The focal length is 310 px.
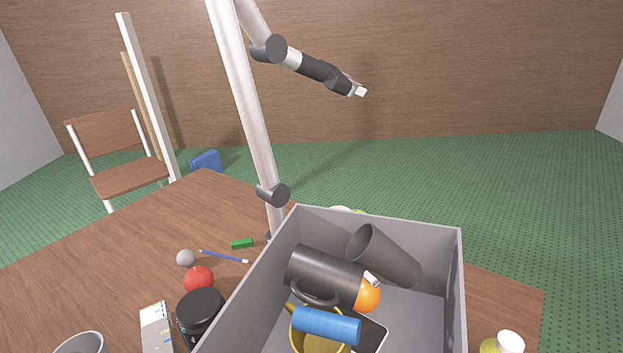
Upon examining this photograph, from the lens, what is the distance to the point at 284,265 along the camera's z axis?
590 millimetres

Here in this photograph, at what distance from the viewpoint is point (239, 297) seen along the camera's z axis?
44.7 centimetres

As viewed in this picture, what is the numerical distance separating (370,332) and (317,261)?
200 mm

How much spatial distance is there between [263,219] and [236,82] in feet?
1.416

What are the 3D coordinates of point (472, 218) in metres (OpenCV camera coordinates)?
(1.111, 0.286, 2.157)

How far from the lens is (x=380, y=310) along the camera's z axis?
58.8 centimetres

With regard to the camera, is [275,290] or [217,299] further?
[275,290]

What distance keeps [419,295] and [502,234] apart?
1718mm

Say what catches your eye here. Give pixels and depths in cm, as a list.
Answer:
- pencil [224,256]: 74.2 cm
- block [242,243]: 76.5 cm
- mug [323,278]: 43.6 cm
- ball [186,257]: 70.8 cm

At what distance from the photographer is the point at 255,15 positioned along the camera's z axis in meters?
0.545

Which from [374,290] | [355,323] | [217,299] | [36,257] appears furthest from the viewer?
[36,257]

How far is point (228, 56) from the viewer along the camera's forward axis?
0.517m

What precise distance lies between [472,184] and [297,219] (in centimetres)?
231.7

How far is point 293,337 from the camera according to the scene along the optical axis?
45.2 cm

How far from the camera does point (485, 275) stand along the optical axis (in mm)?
644

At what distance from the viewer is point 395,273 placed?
18.68 inches

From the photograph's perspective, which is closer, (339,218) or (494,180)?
(339,218)

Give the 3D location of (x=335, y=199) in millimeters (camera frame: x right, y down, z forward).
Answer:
(189, 183, 2480)
